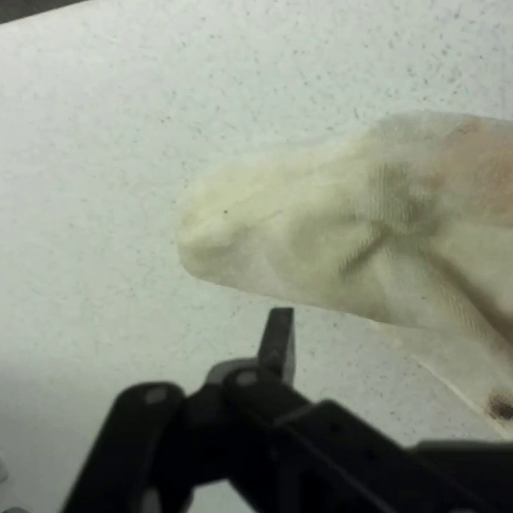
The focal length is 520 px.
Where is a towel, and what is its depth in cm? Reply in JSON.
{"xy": [330, 228], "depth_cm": 25.9}
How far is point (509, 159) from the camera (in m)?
0.222
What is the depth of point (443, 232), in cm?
24.8
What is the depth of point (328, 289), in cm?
27.2
